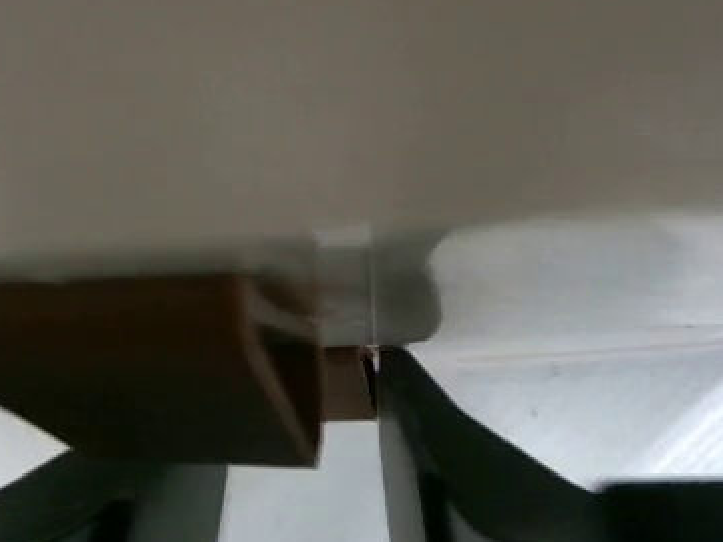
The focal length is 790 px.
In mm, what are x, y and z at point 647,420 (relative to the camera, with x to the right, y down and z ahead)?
(84, 44, 233)

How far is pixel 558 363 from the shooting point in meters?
0.238

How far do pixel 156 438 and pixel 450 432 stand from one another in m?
0.038

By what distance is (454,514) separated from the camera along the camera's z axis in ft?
0.229

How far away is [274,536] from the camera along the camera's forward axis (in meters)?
0.237

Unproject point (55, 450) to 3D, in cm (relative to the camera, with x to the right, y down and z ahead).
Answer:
(-9.7, 5.7, 24.5)

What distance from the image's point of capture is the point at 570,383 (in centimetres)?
23.6

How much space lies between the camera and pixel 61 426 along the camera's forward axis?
7.5cm

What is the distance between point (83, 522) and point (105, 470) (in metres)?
0.020

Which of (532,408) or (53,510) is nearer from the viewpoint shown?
(53,510)

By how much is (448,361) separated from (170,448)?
0.163 m

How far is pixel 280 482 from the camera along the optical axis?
0.783 ft

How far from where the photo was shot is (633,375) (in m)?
0.235

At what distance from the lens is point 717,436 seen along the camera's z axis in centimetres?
23.2
